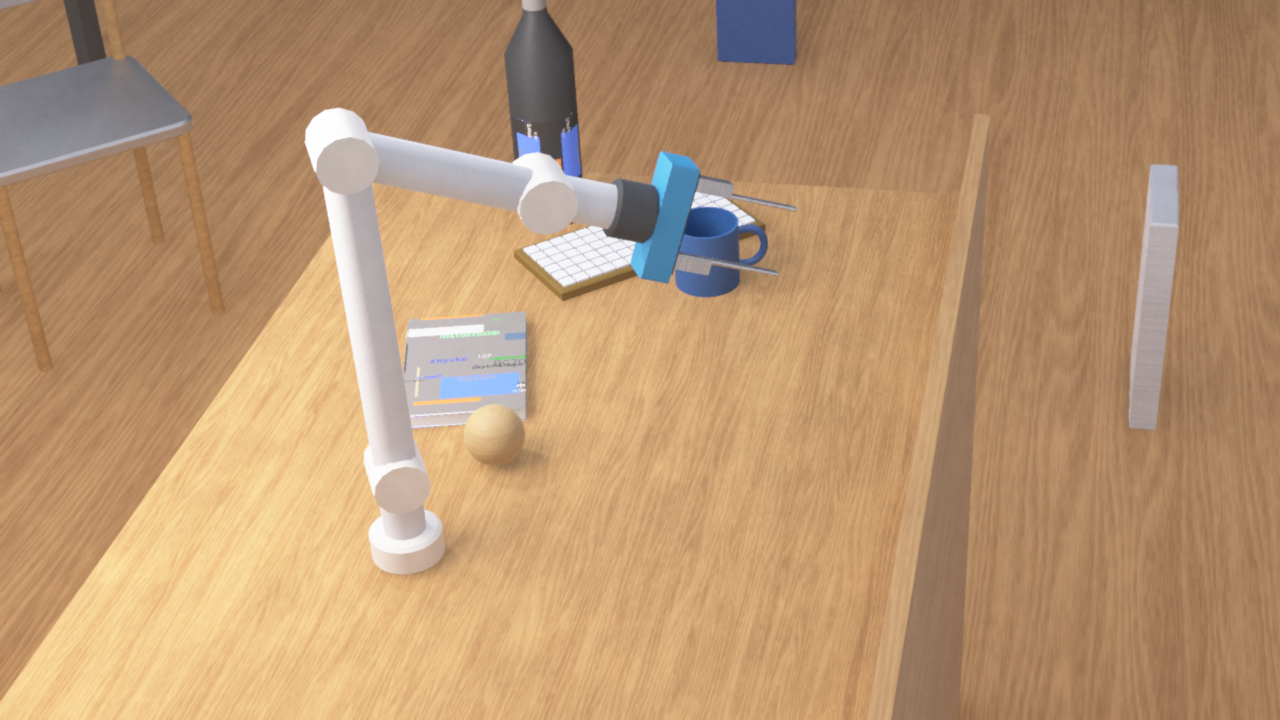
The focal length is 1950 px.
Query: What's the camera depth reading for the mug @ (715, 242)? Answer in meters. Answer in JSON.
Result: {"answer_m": 2.37}
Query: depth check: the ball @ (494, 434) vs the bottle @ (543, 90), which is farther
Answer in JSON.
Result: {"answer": "bottle"}
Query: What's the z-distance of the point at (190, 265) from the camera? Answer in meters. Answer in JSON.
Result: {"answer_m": 4.39}
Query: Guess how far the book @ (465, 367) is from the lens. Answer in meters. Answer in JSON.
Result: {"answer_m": 2.28}
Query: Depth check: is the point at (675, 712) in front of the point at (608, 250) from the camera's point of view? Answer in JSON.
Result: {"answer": true}
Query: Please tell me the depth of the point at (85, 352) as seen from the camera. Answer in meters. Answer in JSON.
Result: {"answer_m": 4.11}
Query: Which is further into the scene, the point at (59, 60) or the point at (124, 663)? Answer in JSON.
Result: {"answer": "point at (59, 60)"}
